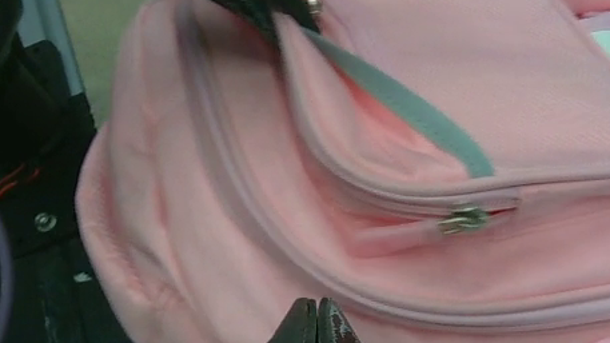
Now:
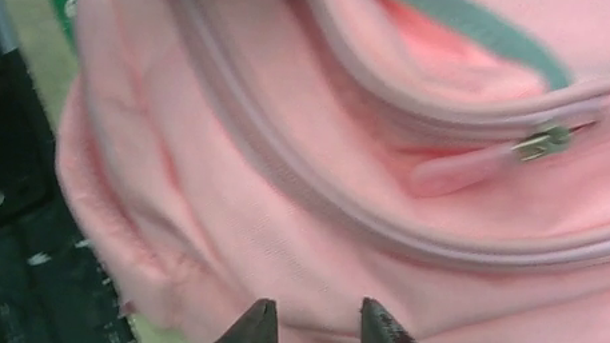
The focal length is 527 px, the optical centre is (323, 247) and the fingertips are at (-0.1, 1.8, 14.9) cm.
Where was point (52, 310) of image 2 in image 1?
[89, 324]
